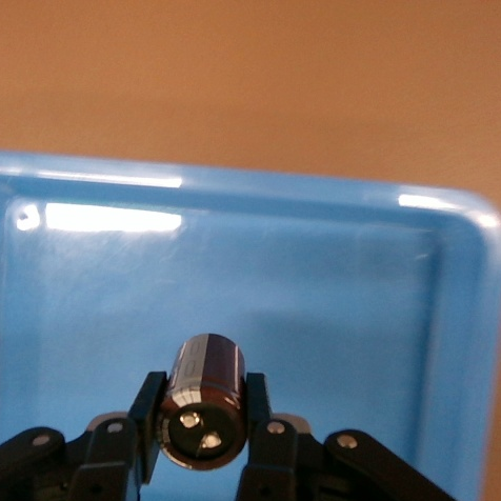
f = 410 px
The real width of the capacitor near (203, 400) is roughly 3 centimeters.
